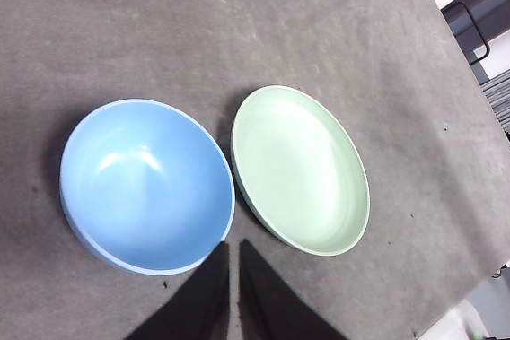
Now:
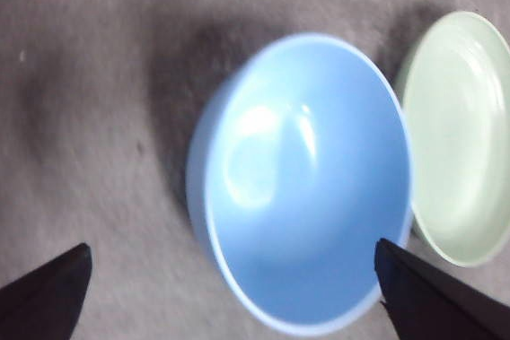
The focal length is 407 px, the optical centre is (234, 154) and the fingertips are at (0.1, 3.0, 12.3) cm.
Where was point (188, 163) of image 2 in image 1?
[60, 191]
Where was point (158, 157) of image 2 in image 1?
[49, 194]
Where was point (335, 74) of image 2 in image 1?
[164, 125]
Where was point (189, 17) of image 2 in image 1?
[64, 110]
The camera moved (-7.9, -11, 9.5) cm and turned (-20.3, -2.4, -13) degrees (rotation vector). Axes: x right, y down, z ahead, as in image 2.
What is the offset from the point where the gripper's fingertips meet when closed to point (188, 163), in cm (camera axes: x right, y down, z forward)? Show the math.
Same point in image 1: (60, 191)
Lens distortion: small
Without the rotation = (60, 191) rotated by (20.3, 2.4, 13) degrees = (85, 6)
Shift in y = 6 - 163 = -157 px
Pixels from centre = 6 - 154 = -148 px
Depth = (focal length * move down - pixels from centre * move ahead) / shift = (407 * (-11) - (-148) * 9.5) / (-157) = (-4477 - (-1406)) / (-157) = -3071 / (-157) = 19.6 cm
Right of the camera = (x - centre x) * depth / focal length = (188 - 234) * 19.6 / 407 = -2.2 cm
Down from the camera = (y - centre y) * depth / focal length = (163 - 154) * 19.6 / 407 = 0.4 cm
Offset = (right, down, depth) - fingertips = (-2.2, 0.4, 19.6) - (0.1, 3.0, 12.3) = (-2.3, -2.6, 7.3) cm
Would the fingertips close on that exact spot? no
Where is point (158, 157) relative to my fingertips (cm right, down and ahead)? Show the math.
Same point in image 1: (49, 194)
Lens distortion: small
Without the rotation = (49, 194) rotated by (20.3, 2.4, 13) degrees = (74, 6)
Shift in y = 6 - 157 = -151 px
Pixels from centre = 6 - 154 = -148 px
Depth = (focal length * move down - pixels from centre * move ahead) / shift = (407 * (-11) - (-148) * 9.5) / (-151) = (-4477 - (-1406)) / (-151) = -3071 / (-151) = 20.3 cm
Right of the camera = (x - centre x) * depth / focal length = (158 - 234) * 20.3 / 407 = -3.8 cm
Down from the camera = (y - centre y) * depth / focal length = (157 - 154) * 20.3 / 407 = 0.1 cm
Offset = (right, down, depth) - fingertips = (-3.8, 0.1, 20.3) - (0.1, 3.0, 12.3) = (-3.9, -2.9, 8.0) cm
Would the fingertips close on that exact spot? no
